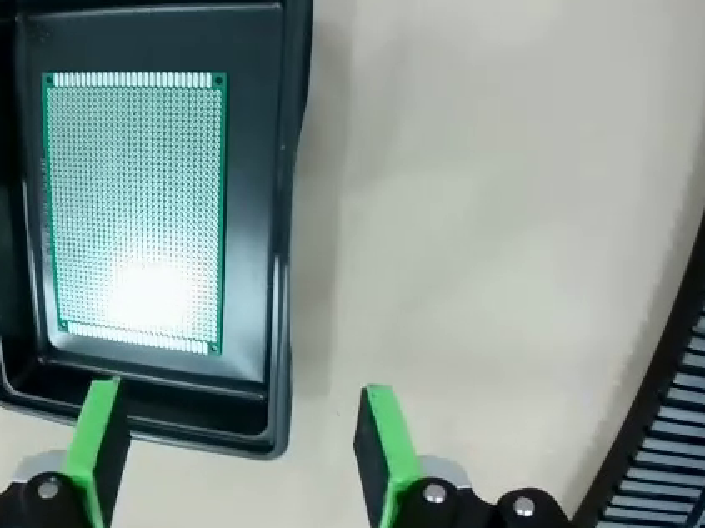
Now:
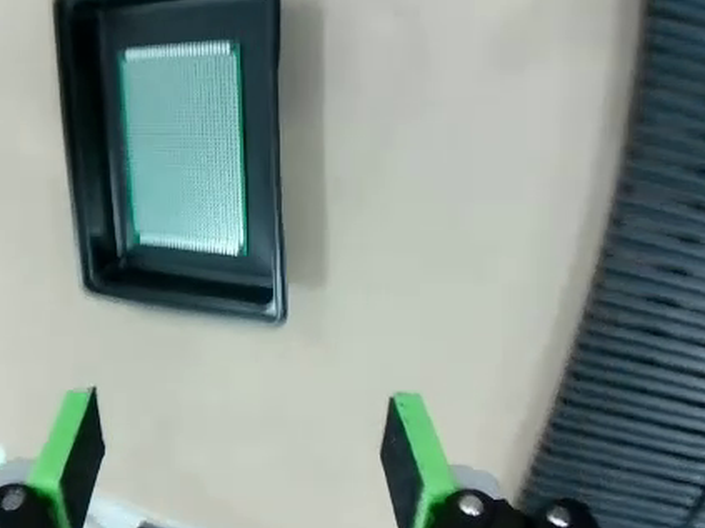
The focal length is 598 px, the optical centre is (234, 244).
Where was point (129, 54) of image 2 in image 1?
[58, 78]
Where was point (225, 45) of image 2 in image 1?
[205, 75]
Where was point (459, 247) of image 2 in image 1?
[501, 344]
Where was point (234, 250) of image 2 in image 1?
[205, 348]
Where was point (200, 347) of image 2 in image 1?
[152, 456]
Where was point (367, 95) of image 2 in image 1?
[405, 155]
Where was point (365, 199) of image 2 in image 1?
[390, 287]
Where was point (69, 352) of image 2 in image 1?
out of view
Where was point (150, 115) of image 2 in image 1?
[88, 165]
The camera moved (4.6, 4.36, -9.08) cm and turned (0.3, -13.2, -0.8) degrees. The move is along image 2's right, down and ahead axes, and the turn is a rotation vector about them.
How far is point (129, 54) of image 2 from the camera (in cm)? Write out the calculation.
In image 1: (58, 78)
Lens distortion: too large to triangulate
Estimated depth: about 34.0 cm
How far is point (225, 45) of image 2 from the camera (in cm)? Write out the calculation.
In image 1: (205, 75)
Lens distortion: too large to triangulate
Estimated depth: about 31.2 cm
